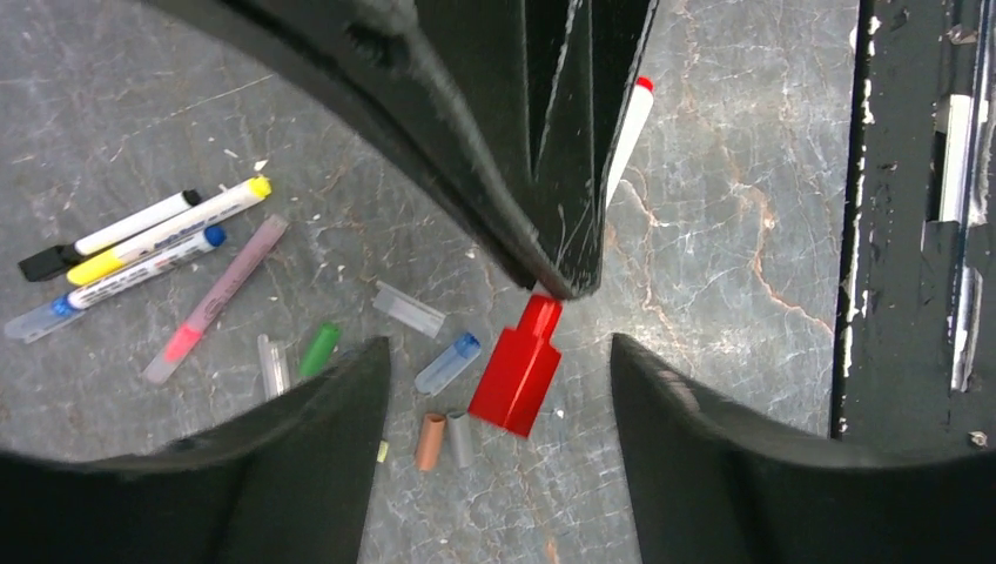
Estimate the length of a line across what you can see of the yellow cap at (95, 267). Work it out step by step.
Physical span ≈ 3.1 cm
Endpoints: (69, 281), (117, 257)
Span in the image = √((117 - 69)² + (281 - 257)²) = 54 px
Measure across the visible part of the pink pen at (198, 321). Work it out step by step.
Physical span ≈ 12.0 cm
Endpoints: (151, 381), (282, 217)
Span in the image = √((282 - 151)² + (381 - 217)²) = 210 px
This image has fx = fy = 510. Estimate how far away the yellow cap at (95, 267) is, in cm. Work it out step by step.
Distance from the camera = focal length × physical span / span in the image = 510 × 3.1 / 54 = 29.3 cm
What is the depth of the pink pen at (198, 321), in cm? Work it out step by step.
Distance from the camera = focal length × physical span / span in the image = 510 × 12.0 / 210 = 29.1 cm
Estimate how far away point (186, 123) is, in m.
0.280
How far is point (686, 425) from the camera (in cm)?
8.5
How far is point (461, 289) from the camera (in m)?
0.290
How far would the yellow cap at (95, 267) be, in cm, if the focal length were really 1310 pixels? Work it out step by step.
Distance from the camera = focal length × physical span / span in the image = 1310 × 3.1 / 54 = 75.2 cm
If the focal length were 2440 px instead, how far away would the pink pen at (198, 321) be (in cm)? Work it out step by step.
Distance from the camera = focal length × physical span / span in the image = 2440 × 12.0 / 210 = 139.4 cm
